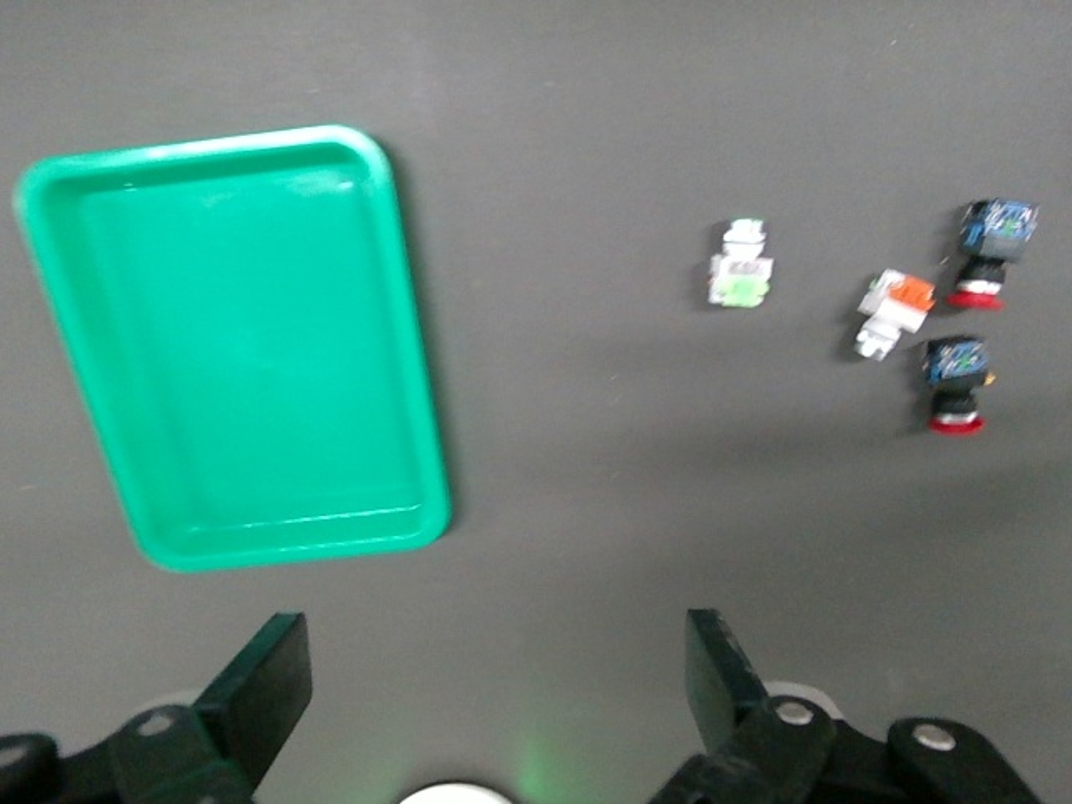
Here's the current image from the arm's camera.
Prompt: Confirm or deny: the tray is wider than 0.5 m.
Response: no

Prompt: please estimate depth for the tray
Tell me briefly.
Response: The tray lies at roughly 0.499 m from the camera.

